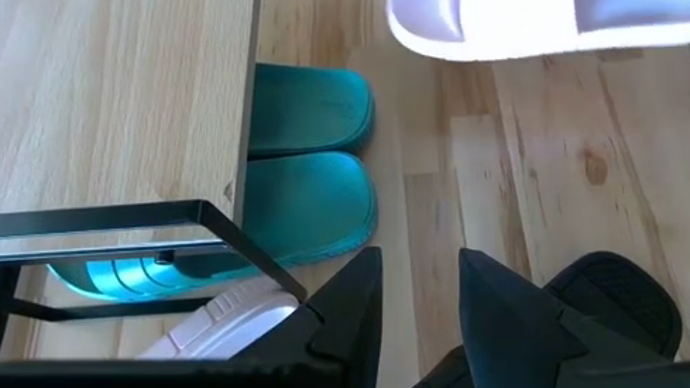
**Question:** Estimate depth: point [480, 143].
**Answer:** Roughly 0.372 metres from the viewpoint.

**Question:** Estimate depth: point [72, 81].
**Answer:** Roughly 0.272 metres from the viewpoint.

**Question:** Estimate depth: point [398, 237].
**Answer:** Roughly 0.352 metres from the viewpoint.

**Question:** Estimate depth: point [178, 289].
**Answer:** Roughly 0.339 metres from the viewpoint.

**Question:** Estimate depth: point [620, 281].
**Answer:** Roughly 0.288 metres from the viewpoint.

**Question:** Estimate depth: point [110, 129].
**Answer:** Roughly 0.253 metres from the viewpoint.

